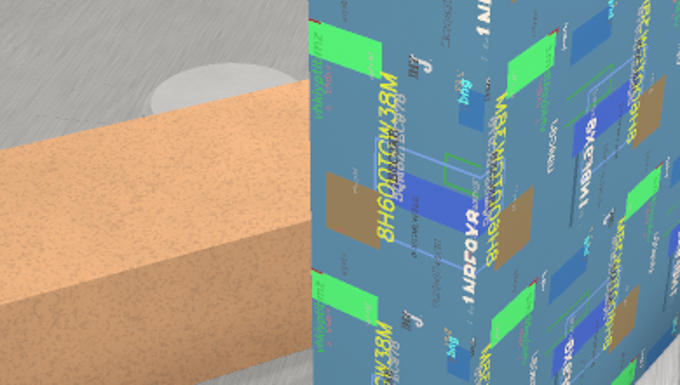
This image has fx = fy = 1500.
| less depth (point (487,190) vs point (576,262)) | Point (487,190). |
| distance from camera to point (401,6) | 43 cm. |
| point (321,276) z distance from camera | 50 cm. |
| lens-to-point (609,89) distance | 50 cm. |
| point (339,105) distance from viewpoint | 46 cm. |
